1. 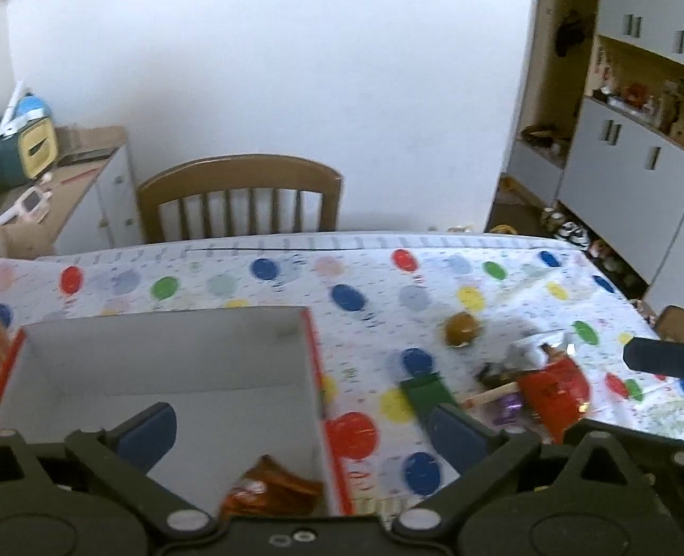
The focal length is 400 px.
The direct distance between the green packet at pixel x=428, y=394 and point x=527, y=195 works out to 2820 mm.
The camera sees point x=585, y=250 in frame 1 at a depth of 2238 mm.
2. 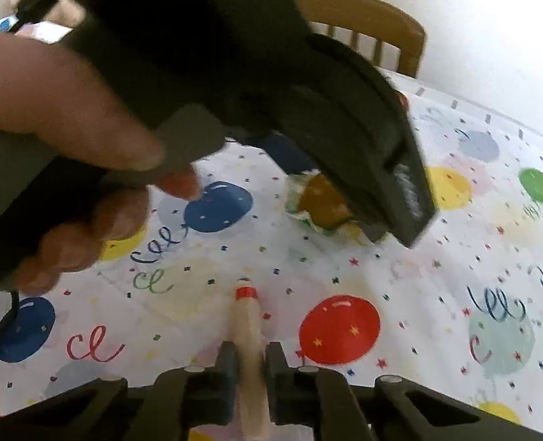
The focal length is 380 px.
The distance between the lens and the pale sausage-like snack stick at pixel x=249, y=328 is 147 mm.
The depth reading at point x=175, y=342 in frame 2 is 169 mm.
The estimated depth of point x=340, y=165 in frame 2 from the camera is 113 mm.
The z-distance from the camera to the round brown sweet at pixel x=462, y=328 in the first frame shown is 456 mm.
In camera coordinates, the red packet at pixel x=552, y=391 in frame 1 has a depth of 347 mm.
